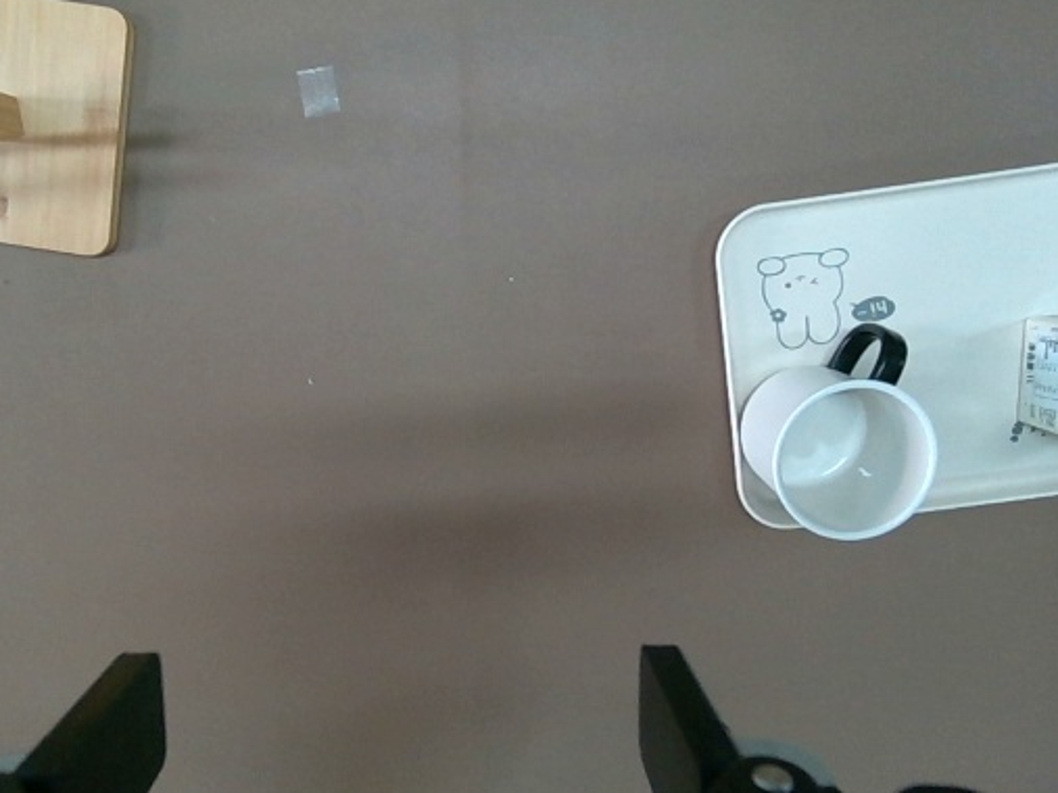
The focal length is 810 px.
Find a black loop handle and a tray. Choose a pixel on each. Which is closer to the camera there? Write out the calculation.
Black loop handle: at (894, 351), depth ≈ 47.8 cm
Tray: at (948, 259), depth ≈ 52.6 cm
Compare the depths: 47.8 < 52.6
Closer: black loop handle
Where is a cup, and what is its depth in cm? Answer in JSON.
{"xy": [842, 445], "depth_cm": 54.6}
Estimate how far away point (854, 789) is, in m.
0.582
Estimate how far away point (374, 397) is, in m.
0.553
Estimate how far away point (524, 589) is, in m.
0.569
